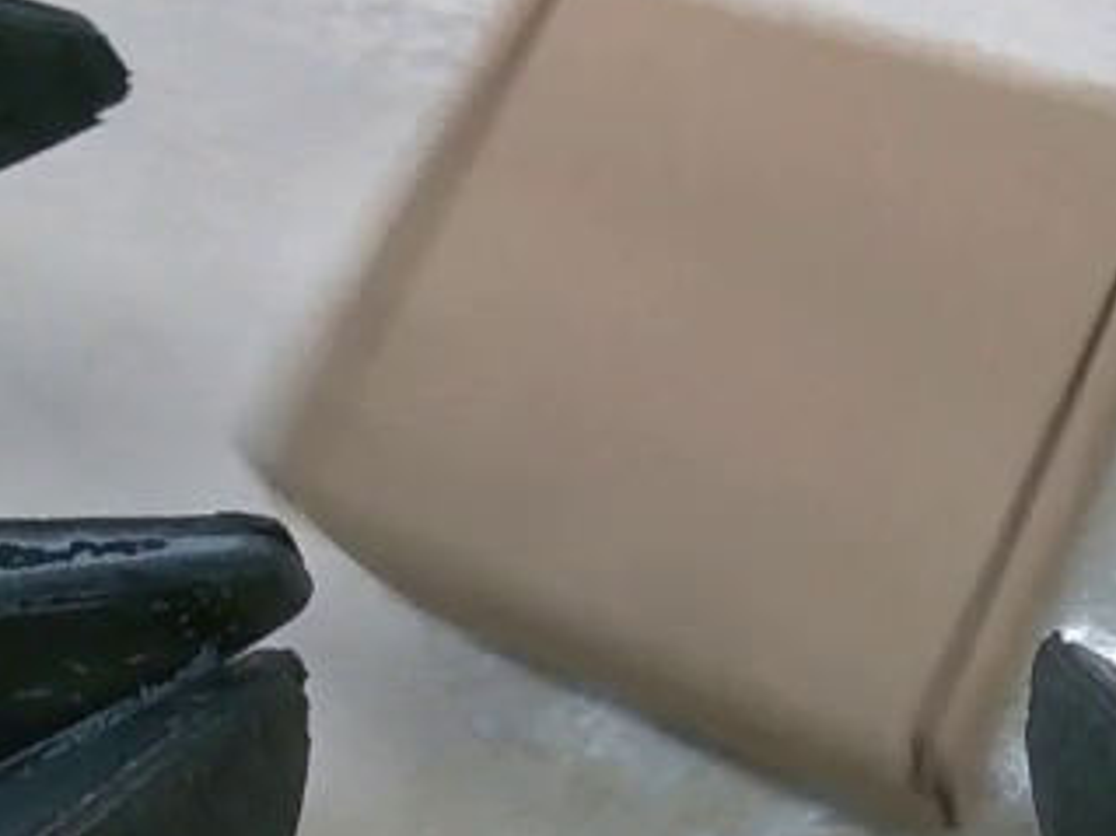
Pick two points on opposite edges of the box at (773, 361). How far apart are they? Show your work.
Actual span ≈ 11.4 cm
Edges: (397, 216), (1092, 485)
Apparent span = sqrt((1092 - 397)^2 + (485 - 216)^2) = 745 px
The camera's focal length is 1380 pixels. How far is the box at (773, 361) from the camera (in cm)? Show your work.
Distance = focal length * actual span / apparent span = 1380 * 11.4 / 745 = 21.1 cm
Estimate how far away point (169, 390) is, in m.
0.298
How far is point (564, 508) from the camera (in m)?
0.198
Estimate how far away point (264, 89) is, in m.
0.310
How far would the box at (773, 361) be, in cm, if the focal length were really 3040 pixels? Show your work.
Distance = focal length * actual span / apparent span = 3040 * 11.4 / 745 = 46.5 cm
